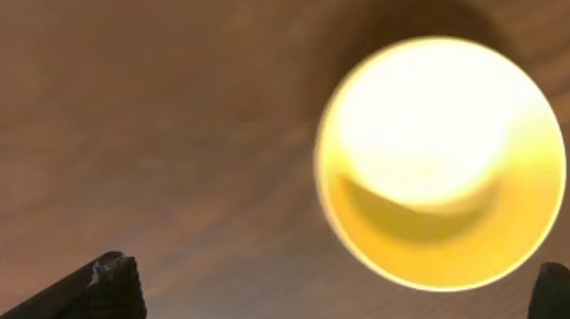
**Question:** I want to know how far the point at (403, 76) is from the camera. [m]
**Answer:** roughly 0.292 meters

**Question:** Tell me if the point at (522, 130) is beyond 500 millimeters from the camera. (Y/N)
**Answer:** N

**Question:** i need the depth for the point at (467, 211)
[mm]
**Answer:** roughly 305 millimeters

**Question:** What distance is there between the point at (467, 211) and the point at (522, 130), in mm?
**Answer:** roughly 54 millimeters

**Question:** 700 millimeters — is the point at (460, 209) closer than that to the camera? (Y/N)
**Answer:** Y

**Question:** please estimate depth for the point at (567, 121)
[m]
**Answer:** roughly 0.308 meters

